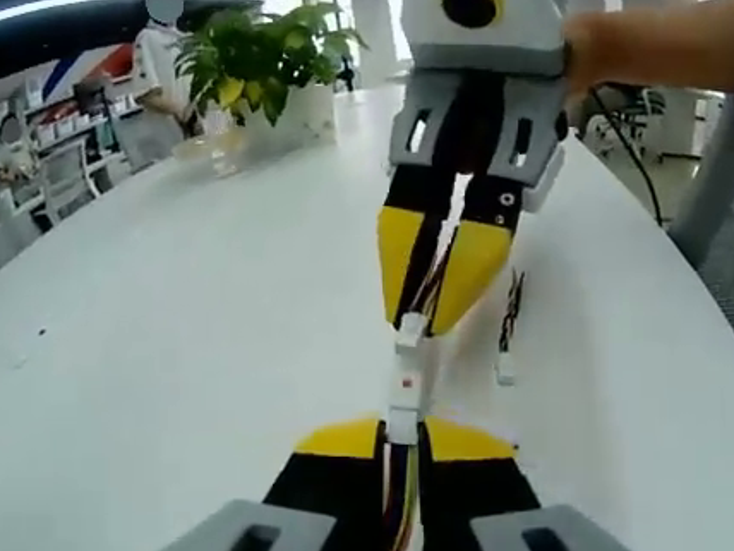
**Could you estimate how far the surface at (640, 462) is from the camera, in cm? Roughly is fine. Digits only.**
11

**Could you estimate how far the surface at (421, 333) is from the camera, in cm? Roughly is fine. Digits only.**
14

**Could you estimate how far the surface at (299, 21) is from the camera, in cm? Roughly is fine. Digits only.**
54

